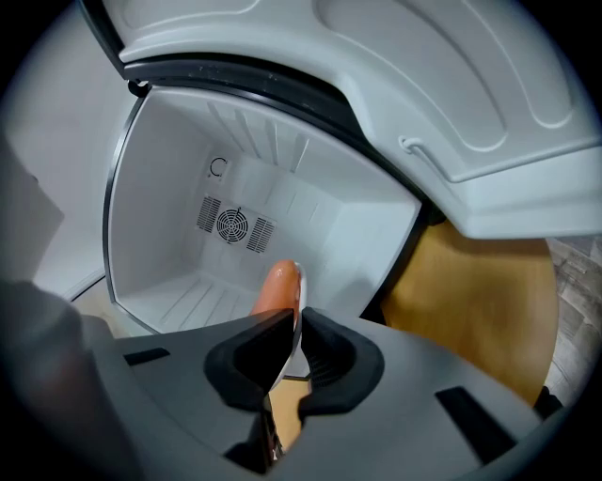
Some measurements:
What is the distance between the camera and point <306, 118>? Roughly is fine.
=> It's roughly 11 cm from the lens.
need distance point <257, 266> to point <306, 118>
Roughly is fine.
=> Estimated: 34 cm.
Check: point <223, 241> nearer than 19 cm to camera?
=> No
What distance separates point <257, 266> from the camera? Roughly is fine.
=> About 37 cm.
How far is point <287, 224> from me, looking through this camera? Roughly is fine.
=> About 35 cm from the camera.
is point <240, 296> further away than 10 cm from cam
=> Yes
